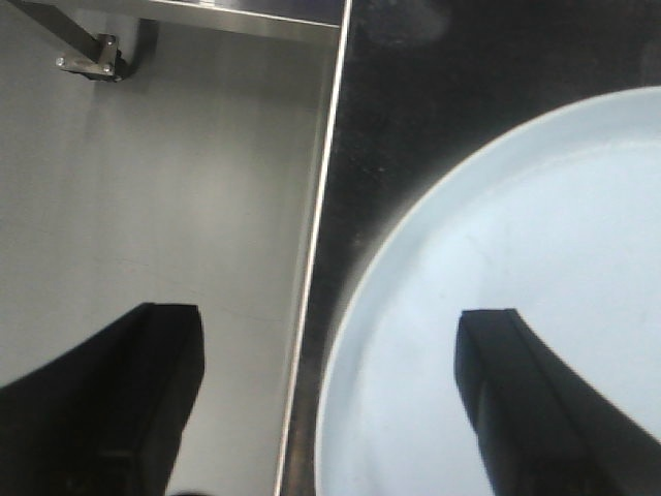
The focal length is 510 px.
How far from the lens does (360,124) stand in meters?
0.15

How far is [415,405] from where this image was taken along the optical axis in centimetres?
14.6

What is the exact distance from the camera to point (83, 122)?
1.00 m

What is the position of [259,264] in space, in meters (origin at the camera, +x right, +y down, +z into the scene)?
(-0.119, 0.073, 0.979)

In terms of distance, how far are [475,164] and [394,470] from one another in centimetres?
8.7

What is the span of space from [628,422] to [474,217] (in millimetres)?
80

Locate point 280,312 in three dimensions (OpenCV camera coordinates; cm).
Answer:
(-7.9, 16.5, 97.6)

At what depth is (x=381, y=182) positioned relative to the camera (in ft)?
0.49

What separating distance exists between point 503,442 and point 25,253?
3.561ft

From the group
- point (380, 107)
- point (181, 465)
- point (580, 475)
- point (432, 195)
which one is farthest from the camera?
point (181, 465)

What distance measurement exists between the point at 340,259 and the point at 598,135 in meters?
0.08

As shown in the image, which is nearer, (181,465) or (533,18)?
(533,18)

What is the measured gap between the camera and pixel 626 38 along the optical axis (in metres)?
0.15

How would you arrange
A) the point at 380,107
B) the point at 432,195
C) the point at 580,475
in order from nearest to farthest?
the point at 580,475, the point at 432,195, the point at 380,107

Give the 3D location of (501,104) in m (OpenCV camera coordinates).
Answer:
(0.053, -0.036, 0.152)

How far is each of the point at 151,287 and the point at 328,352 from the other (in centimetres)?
89.7

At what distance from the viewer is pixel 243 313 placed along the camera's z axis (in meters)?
0.98

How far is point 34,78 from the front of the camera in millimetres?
1002

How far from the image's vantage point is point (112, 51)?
880mm

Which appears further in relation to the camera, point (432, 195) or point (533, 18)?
point (533, 18)

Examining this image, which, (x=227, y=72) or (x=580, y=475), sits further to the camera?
(x=227, y=72)

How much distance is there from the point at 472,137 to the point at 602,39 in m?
0.05

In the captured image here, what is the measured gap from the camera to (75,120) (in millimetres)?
997
